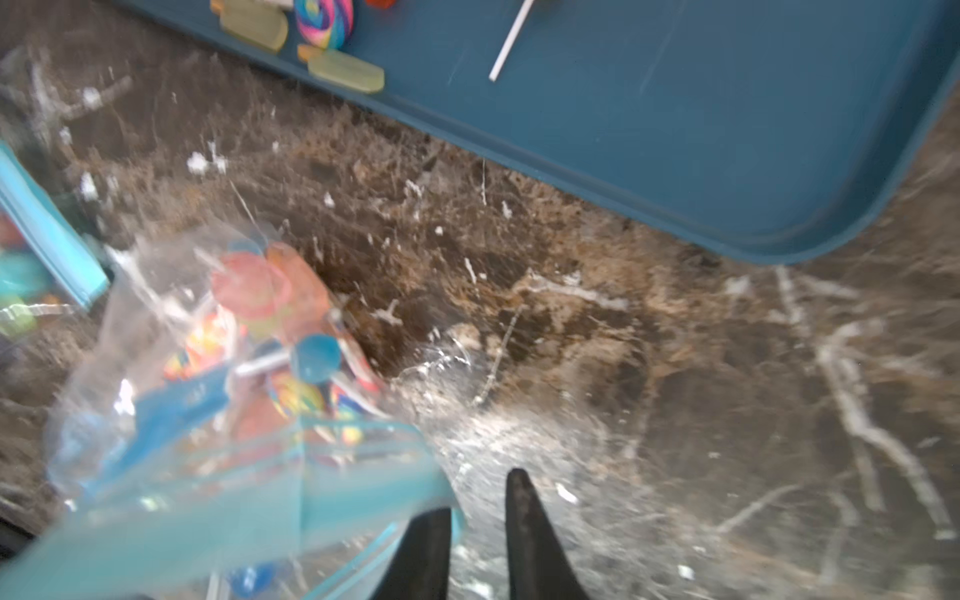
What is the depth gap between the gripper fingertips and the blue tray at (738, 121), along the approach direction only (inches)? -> 2.8 in.
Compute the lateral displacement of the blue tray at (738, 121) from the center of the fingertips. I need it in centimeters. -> Right by 9.1 cm.
